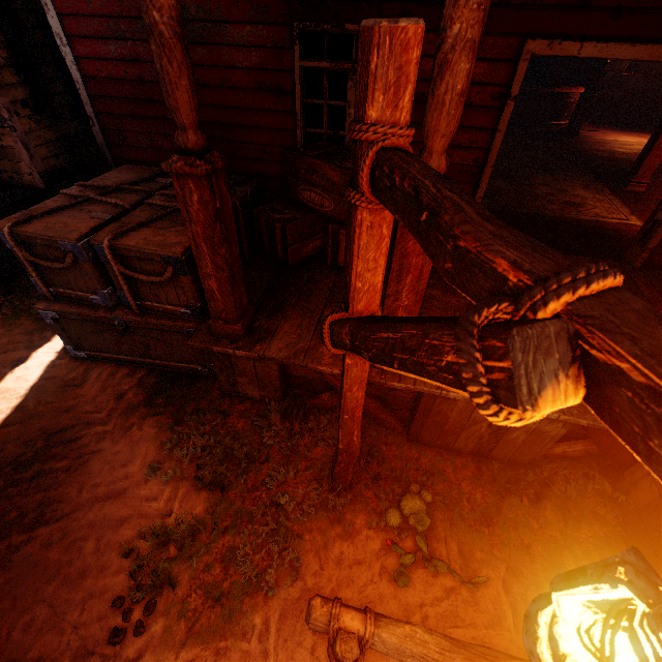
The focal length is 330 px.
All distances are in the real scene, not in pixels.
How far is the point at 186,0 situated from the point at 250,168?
1.87 meters

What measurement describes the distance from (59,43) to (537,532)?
8113 mm

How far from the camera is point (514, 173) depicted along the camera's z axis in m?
7.38

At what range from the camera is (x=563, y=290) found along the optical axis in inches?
21.7

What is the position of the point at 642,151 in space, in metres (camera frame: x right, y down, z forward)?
(6.25, -3.60, 6.63)

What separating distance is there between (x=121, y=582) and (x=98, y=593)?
17 centimetres

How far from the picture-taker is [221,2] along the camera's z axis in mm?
3816

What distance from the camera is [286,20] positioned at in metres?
3.78

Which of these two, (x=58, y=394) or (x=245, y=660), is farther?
(x=58, y=394)

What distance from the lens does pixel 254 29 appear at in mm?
3910

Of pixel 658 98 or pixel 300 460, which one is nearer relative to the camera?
pixel 300 460

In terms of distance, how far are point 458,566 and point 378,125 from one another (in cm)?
336

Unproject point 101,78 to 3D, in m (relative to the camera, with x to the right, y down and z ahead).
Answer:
(-3.22, -3.55, 4.65)

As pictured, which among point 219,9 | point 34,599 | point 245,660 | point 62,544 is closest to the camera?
point 245,660

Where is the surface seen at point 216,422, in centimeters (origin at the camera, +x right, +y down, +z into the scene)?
(-130, 104, 377)

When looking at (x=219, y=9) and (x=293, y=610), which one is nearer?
(x=293, y=610)

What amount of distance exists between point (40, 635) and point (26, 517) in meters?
1.01

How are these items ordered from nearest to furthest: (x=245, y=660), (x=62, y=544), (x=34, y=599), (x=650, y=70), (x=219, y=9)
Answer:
(x=245, y=660) → (x=34, y=599) → (x=62, y=544) → (x=219, y=9) → (x=650, y=70)

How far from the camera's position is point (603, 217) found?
582 cm

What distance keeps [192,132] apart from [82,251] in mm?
1962

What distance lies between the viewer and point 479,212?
80 centimetres

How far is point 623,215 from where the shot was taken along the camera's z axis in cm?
589

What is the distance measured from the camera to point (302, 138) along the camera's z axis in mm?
4574
